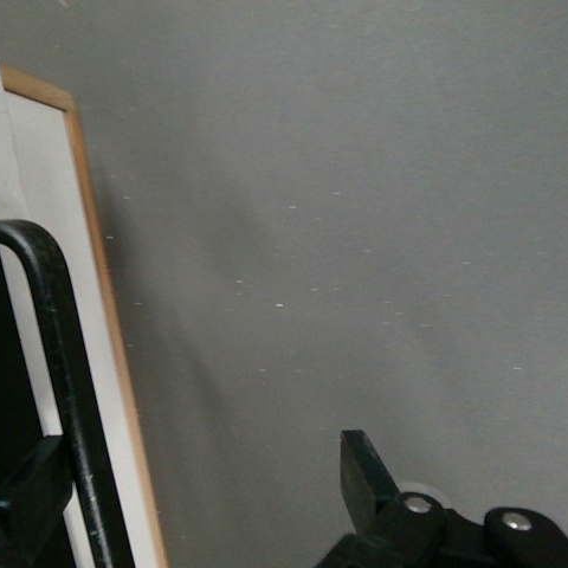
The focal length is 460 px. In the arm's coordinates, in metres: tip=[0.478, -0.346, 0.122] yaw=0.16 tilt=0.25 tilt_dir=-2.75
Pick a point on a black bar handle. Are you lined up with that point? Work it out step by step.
Black bar handle: pixel (57, 354)
Where the gripper would land: (271, 357)
Error right in the picture ≈ -0.031 m
Error up in the picture ≈ 0.050 m
Picture right, in the arm's axes = (cos(yaw), sin(yaw)) = (cos(0.16), sin(0.16)) = (0.987, 0.159)
Picture up, in the arm's axes = (-sin(yaw), cos(yaw)) = (-0.159, 0.987)
Move = error right * picture right + error up * picture up = -0.031 * (0.987, 0.159) + 0.050 * (-0.159, 0.987) = (-0.039, 0.044) m
New position = tip + move = (0.478, -0.346) + (-0.039, 0.044) = (0.439, -0.302) m
Length of the move = sqrt((-0.039)^2 + 0.044^2) = 0.059 m
Lined up (within 0.02 m)? 0.059 >= 0.02, so no
